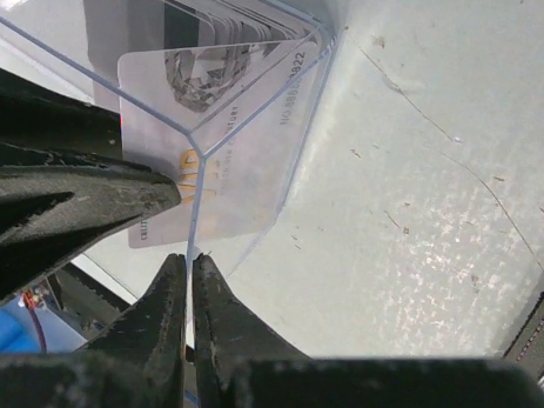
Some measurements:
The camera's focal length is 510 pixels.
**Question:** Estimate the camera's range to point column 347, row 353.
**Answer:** 242 millimetres.

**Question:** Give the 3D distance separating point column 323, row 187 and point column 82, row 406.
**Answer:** 158 millimetres.

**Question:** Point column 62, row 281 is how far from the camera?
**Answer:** 436 millimetres.

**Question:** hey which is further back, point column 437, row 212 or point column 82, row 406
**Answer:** Point column 437, row 212.

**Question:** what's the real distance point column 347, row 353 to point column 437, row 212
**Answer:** 104 millimetres.

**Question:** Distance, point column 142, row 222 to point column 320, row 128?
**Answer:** 66 millimetres.

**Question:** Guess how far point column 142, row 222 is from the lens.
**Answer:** 161 millimetres.

